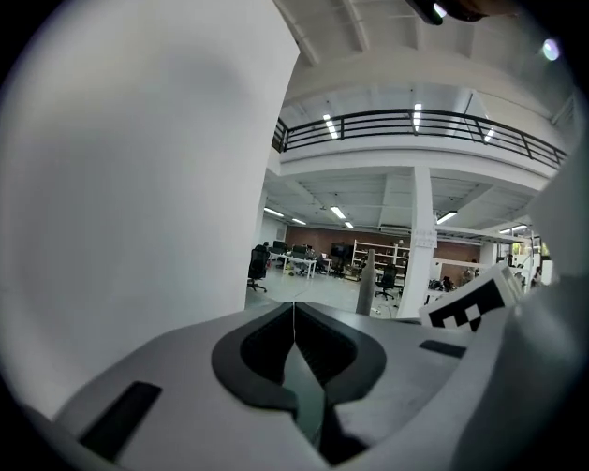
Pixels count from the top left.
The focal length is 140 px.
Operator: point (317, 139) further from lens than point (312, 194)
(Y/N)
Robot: N
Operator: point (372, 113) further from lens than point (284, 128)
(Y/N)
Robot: N
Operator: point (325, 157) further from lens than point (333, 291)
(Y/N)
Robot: N
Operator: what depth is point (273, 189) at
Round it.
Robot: It's roughly 4.2 m from the lens.
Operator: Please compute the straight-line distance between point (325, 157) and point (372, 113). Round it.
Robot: Somewhere around 1.4 m.
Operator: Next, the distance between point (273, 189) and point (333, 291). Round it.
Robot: That's roughly 3.8 m.
